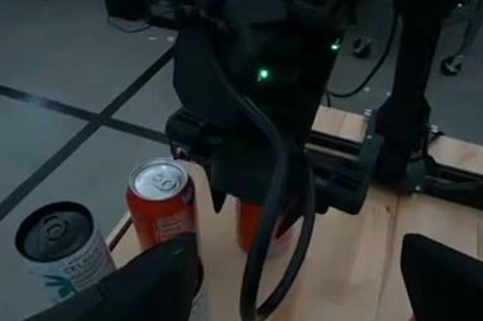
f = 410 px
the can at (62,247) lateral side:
Left
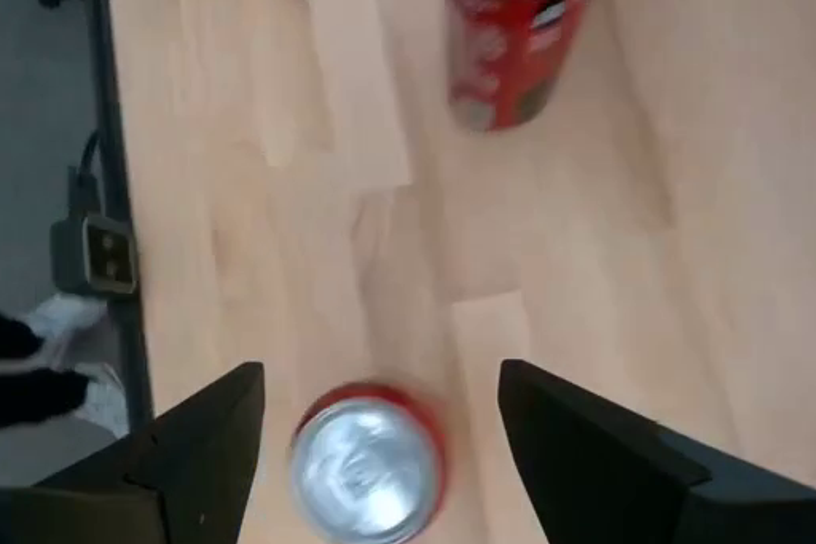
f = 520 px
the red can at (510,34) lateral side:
Right
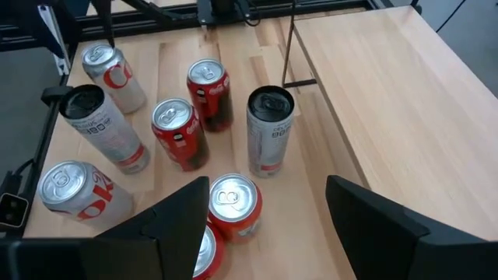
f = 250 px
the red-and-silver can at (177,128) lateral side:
Left
